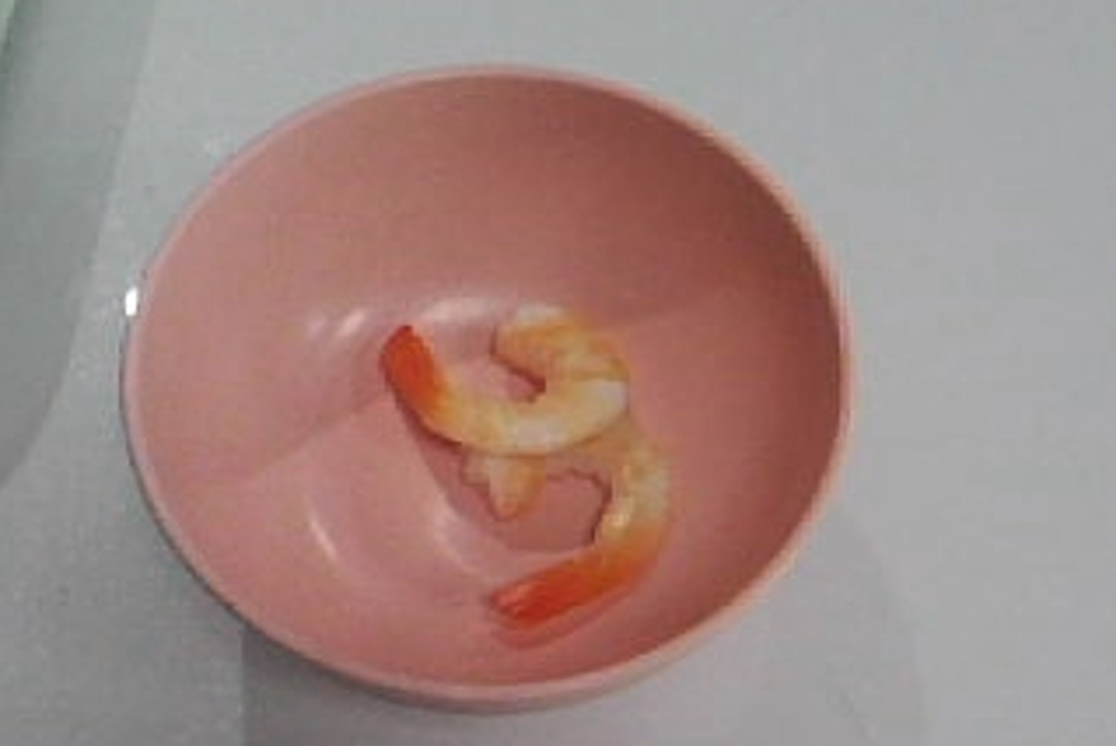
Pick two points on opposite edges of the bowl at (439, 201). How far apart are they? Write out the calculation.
True size ≈ 13.2 cm
Opposite edges: (124, 387), (848, 387)
Size in the image = 848 − 124 = 724 px
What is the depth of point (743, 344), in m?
0.34
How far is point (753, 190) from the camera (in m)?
0.34
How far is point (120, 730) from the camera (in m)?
0.34
